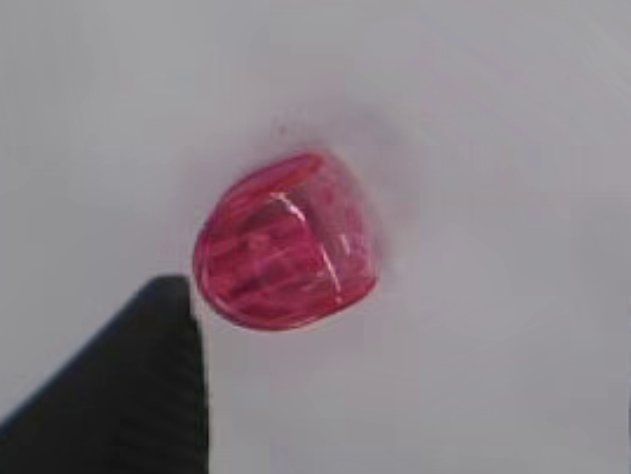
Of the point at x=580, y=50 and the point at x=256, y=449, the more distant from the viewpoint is the point at x=256, y=449.
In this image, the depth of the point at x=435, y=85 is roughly 0.274 meters.
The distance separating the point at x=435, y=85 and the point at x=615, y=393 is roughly 0.091 meters.
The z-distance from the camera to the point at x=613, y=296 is 0.286 meters.
